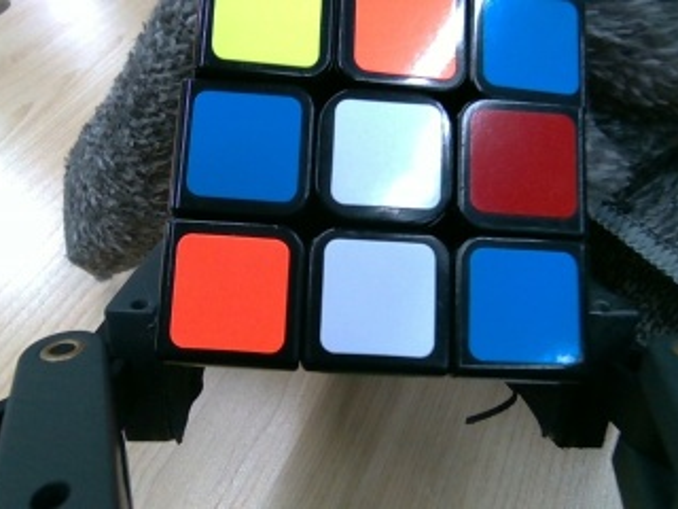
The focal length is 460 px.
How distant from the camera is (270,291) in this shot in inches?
2.46

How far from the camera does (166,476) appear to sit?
5.36 inches

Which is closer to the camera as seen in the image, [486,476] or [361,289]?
[361,289]

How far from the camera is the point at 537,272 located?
0.218 feet

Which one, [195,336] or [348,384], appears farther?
[348,384]

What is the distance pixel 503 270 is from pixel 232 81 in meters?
0.047

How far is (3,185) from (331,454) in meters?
0.213

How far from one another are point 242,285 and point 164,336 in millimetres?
13

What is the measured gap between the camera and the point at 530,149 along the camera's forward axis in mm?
69

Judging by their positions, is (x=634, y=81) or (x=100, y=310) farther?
(x=100, y=310)

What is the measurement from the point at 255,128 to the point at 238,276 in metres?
0.021

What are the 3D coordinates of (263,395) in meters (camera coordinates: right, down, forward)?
(-0.025, 0.047, 0.151)

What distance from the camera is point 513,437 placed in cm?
14.0

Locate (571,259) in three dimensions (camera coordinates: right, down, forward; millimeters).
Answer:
(33, 1, 68)

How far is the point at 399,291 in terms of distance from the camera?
0.064 meters

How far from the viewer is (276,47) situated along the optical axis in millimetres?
65

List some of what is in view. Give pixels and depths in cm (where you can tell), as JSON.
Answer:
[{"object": "cube", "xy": [380, 181], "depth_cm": 6.7}, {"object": "cloth", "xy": [113, 160]}]

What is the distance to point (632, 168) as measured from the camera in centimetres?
10.3
